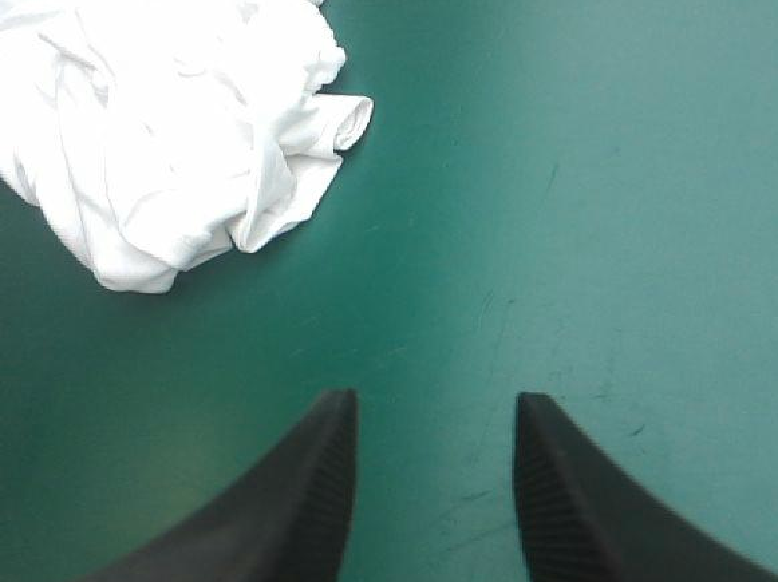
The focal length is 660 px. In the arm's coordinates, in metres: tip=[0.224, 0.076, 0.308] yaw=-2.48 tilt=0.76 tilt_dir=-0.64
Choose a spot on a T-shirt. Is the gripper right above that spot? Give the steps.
T-shirt: pixel (176, 122)
Where the gripper would land: (537, 490)
Gap right in the image: about -0.193 m
Gap up in the image: about 0.195 m
Image right, in the arm's axes = (cos(yaw), sin(yaw)) = (cos(-2.48), sin(-2.48)) = (-0.789, -0.614)
Image up, in the arm's axes = (-sin(yaw), cos(yaw)) = (0.614, -0.789)
Move = gap right * image right + gap up * image up = -0.193 * (-0.789, -0.614) + 0.195 * (0.614, -0.789) = (0.272, -0.035) m
Target = tip + move = (0.224, 0.076) + (0.272, -0.035) = (0.496, 0.041) m
Length of the move = sqrt(0.272^2 + (-0.035)^2) = 0.274 m
Lined up (within 0.02 m)? 0.274 >= 0.02, so no
